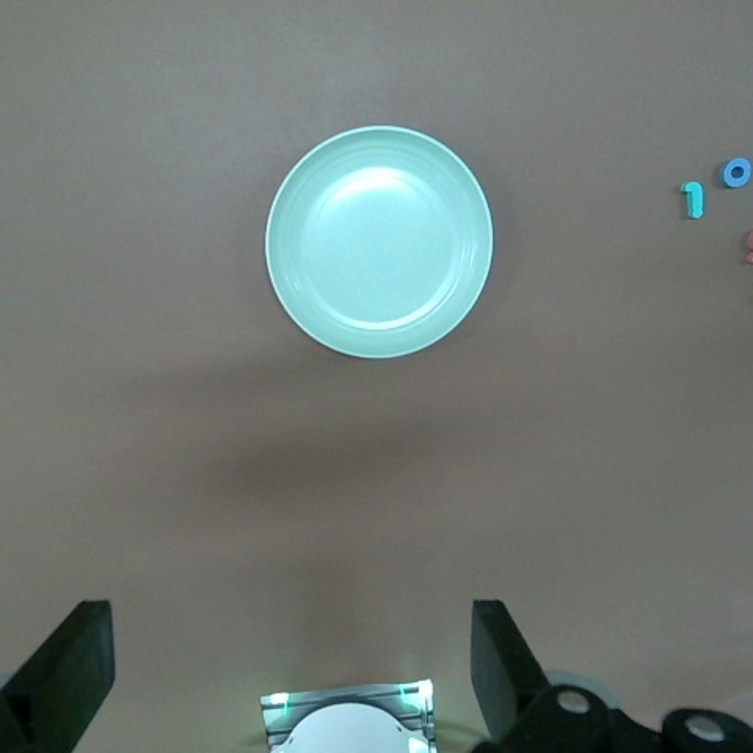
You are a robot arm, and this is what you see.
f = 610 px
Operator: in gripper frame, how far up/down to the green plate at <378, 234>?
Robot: It's 16.1 centimetres up in the gripper's frame.
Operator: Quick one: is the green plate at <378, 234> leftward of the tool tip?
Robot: no
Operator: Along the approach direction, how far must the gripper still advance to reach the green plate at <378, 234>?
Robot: It's 39.4 centimetres.
